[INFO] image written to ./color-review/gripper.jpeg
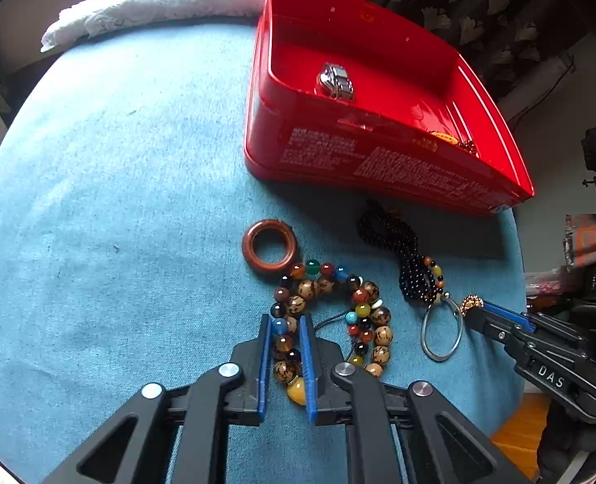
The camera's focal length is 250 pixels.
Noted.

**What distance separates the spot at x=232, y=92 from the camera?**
The distance from the camera to the spot at x=232, y=92 is 16.4cm.

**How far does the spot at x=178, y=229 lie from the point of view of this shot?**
The spot at x=178, y=229 lies at roughly 12.6cm from the camera.

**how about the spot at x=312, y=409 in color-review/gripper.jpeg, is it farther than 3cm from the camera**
Yes.

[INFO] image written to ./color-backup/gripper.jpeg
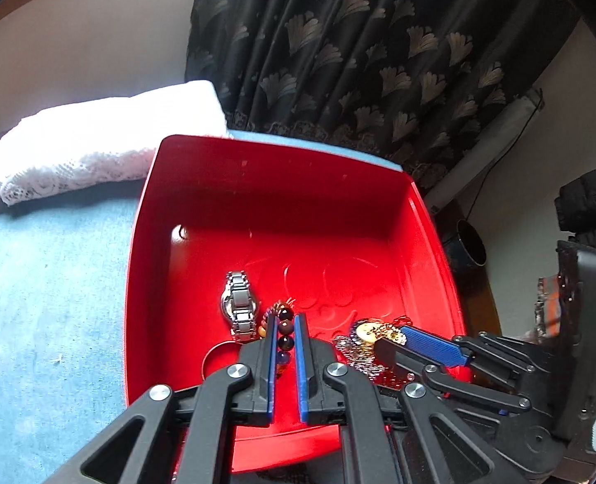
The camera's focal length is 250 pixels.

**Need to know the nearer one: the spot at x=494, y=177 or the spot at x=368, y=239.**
Between the spot at x=494, y=177 and the spot at x=368, y=239, the lens is nearest to the spot at x=368, y=239.

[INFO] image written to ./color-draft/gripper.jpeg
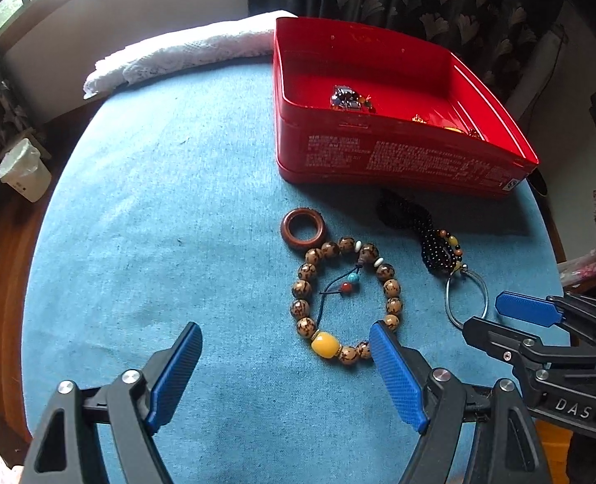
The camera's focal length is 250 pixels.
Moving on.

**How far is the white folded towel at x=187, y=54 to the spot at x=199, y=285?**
The white folded towel at x=187, y=54 and the spot at x=199, y=285 are 30.8cm apart.

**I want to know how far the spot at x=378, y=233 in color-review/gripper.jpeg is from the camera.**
The estimated depth of the spot at x=378, y=233 in color-review/gripper.jpeg from the camera is 15.3cm.

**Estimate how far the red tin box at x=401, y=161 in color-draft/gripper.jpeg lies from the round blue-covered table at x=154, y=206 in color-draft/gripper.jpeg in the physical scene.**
In the real scene, the round blue-covered table at x=154, y=206 in color-draft/gripper.jpeg and the red tin box at x=401, y=161 in color-draft/gripper.jpeg are separated by 18.8cm, point to point.

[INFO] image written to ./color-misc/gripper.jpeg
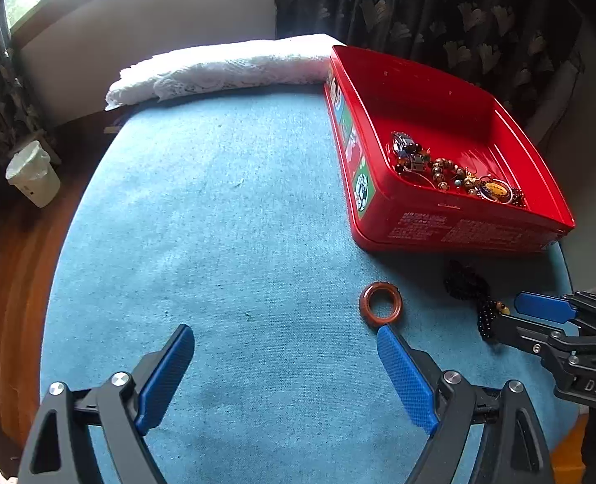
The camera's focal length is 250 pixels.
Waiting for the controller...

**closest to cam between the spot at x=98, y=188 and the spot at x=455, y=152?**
Between the spot at x=98, y=188 and the spot at x=455, y=152, the lens is nearest to the spot at x=98, y=188.

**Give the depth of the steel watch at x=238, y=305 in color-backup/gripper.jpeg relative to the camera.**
In camera coordinates, the steel watch at x=238, y=305 in color-backup/gripper.jpeg has a depth of 17.8cm.

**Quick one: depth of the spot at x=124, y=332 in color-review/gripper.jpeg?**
The spot at x=124, y=332 in color-review/gripper.jpeg appears at a camera distance of 10.1cm.

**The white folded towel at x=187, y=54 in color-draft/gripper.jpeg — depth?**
The white folded towel at x=187, y=54 in color-draft/gripper.jpeg has a depth from the camera of 24.5cm.

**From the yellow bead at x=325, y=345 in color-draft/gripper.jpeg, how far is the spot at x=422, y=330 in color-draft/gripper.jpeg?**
The Euclidean distance from the yellow bead at x=325, y=345 in color-draft/gripper.jpeg to the spot at x=422, y=330 in color-draft/gripper.jpeg measures 7.1cm.

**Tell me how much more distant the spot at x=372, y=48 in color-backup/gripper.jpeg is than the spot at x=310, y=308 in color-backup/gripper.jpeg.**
The range offset of the spot at x=372, y=48 in color-backup/gripper.jpeg beyond the spot at x=310, y=308 in color-backup/gripper.jpeg is 36.9cm.

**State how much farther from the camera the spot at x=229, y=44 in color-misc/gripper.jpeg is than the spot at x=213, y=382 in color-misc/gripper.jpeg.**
How much farther the spot at x=229, y=44 in color-misc/gripper.jpeg is than the spot at x=213, y=382 in color-misc/gripper.jpeg from the camera: 17.4cm.

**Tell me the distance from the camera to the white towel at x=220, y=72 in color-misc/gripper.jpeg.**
From the look of it, the white towel at x=220, y=72 in color-misc/gripper.jpeg is 24.7cm from the camera.

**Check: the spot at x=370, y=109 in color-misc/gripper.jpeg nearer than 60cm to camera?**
Yes.

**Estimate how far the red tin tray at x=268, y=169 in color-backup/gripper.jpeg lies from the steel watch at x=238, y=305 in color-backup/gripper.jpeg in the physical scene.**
The real-world distance between the steel watch at x=238, y=305 in color-backup/gripper.jpeg and the red tin tray at x=268, y=169 in color-backup/gripper.jpeg is approximately 12.8cm.

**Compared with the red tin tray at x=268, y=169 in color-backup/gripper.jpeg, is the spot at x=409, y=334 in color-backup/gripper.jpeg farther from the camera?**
No.

